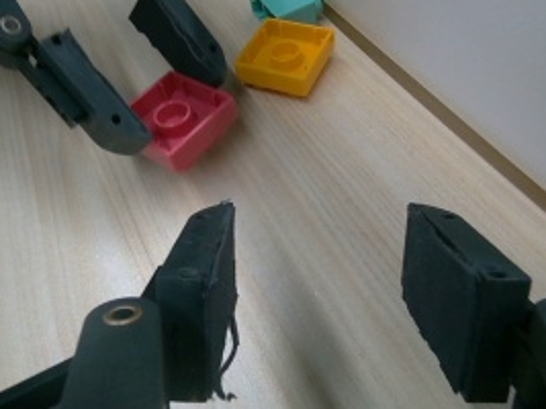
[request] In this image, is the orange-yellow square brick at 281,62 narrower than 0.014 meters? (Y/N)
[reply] N
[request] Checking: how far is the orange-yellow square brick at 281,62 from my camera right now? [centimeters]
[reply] 18
